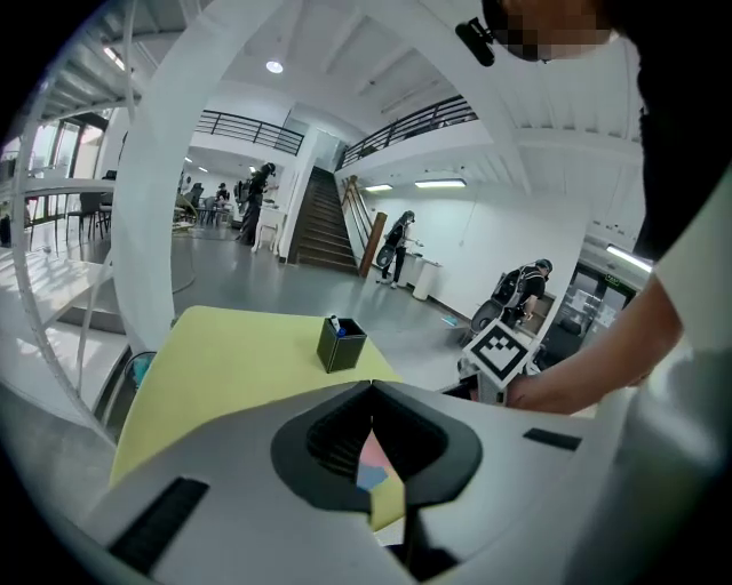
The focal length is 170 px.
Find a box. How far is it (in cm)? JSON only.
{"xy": [340, 342], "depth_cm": 38.6}
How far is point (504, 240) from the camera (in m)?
2.333
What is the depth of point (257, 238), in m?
2.421
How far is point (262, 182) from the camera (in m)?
2.391
